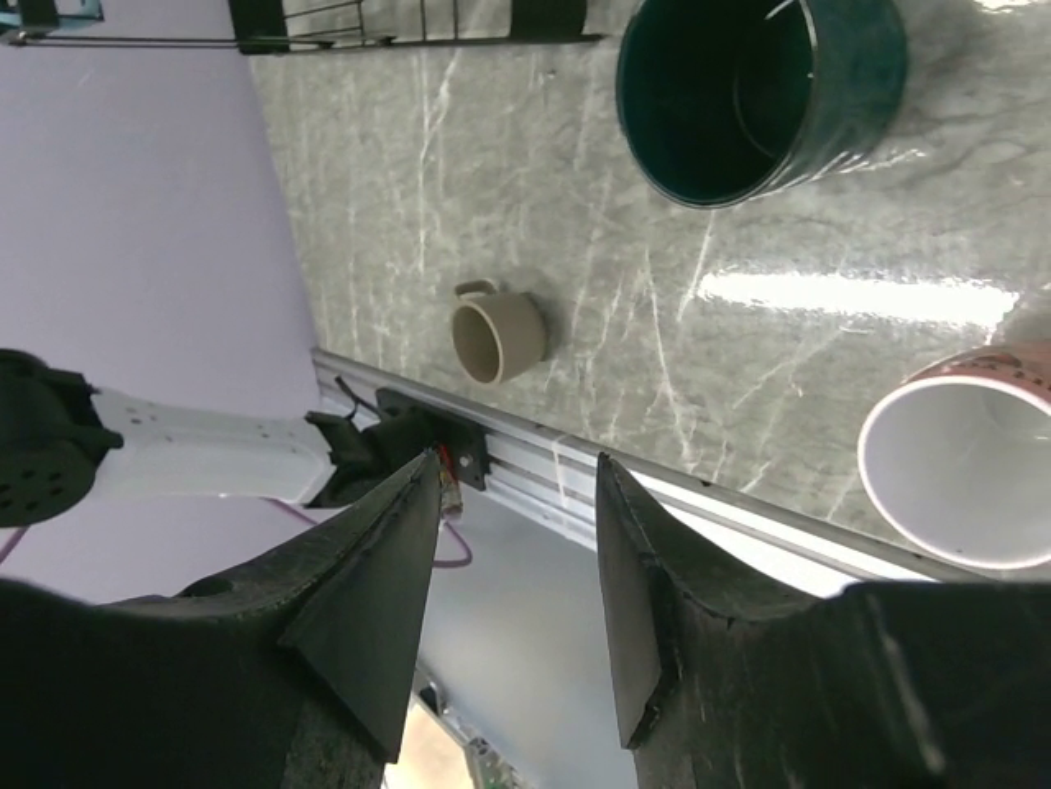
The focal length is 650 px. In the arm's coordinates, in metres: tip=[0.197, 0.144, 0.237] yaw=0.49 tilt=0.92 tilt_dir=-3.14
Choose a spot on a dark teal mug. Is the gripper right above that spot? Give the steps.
Dark teal mug: pixel (749, 97)
Where the gripper would land: (927, 273)
Gap right in the picture ≈ -0.094 m
Gap up in the picture ≈ 0.065 m
Picture right, in the arm's axes = (cos(yaw), sin(yaw)) = (cos(0.49), sin(0.49)) = (0.882, 0.471)
Picture up, in the arm's axes = (-sin(yaw), cos(yaw)) = (-0.471, 0.882)
Move = gap right * picture right + gap up * picture up = -0.094 * (0.882, 0.471) + 0.065 * (-0.471, 0.882) = (-0.114, 0.013) m
Target = tip + move = (0.197, 0.144) + (-0.114, 0.013) = (0.083, 0.157) m
Distance to move = sqrt((-0.114)^2 + 0.013^2) = 0.115 m
Lined up (within 0.02 m)? 0.115 >= 0.02, so no
